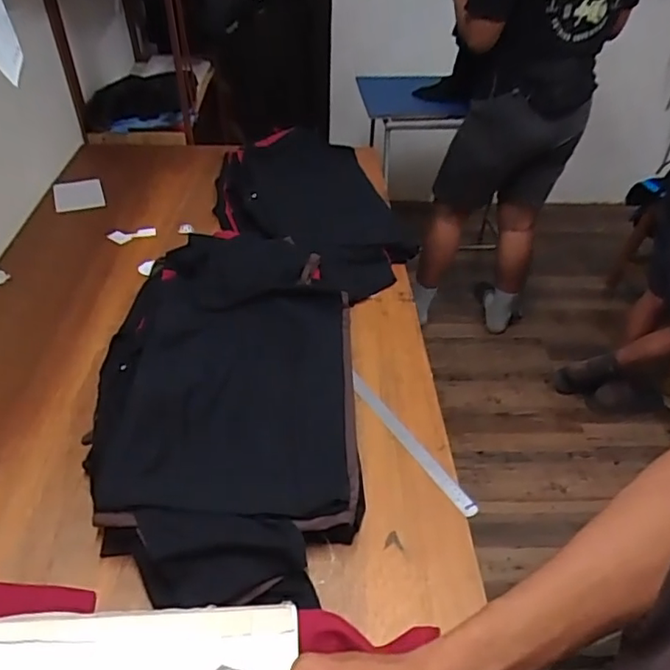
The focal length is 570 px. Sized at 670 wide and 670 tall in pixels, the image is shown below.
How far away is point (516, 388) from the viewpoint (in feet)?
6.94

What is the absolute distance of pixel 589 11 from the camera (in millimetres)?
1710

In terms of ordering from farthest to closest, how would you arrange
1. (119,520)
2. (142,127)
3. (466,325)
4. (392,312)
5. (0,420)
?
(466,325), (142,127), (392,312), (0,420), (119,520)

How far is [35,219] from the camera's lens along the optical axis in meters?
1.31

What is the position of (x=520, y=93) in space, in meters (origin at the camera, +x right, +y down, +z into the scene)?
(0.557, -0.725, 1.713)

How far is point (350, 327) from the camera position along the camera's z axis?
1069 mm

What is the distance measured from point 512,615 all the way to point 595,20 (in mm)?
1909

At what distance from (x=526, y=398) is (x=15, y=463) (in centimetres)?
170.6

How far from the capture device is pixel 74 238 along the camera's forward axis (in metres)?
1.29

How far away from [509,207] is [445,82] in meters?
0.52

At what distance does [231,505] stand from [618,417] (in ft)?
5.69

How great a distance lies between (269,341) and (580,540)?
0.70m

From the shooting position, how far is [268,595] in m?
0.71

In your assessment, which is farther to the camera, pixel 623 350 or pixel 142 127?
pixel 623 350

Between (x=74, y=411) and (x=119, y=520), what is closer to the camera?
(x=119, y=520)

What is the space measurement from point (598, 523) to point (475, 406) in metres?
1.67

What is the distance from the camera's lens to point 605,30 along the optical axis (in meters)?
1.82

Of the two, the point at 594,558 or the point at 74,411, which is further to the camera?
the point at 74,411

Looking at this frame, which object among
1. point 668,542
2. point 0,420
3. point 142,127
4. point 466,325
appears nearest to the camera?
point 668,542

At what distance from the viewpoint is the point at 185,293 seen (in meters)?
1.03

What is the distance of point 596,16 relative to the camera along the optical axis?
1738mm

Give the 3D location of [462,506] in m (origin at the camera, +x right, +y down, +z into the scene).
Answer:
(0.185, 0.249, 0.829)

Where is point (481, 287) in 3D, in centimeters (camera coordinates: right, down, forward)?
(67.1, -21.7, 261.3)
